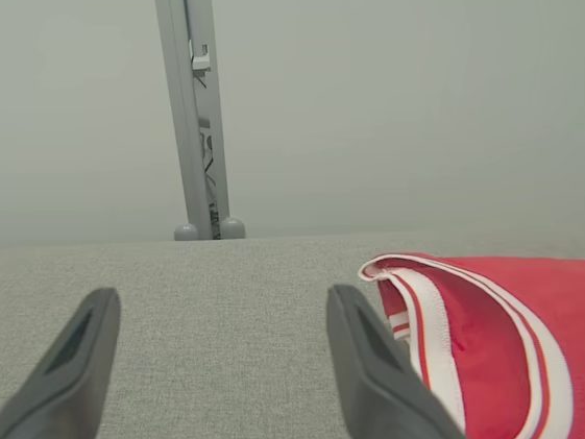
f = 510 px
From the viewpoint of this photo, the surface at x=139, y=135 is seventy-three centimetres away.
As the crow flies, the surface at x=144, y=59 to the surface at x=139, y=135 is ten centimetres.
The surface at x=55, y=43 lies at roughly sixty-seven centimetres from the camera.
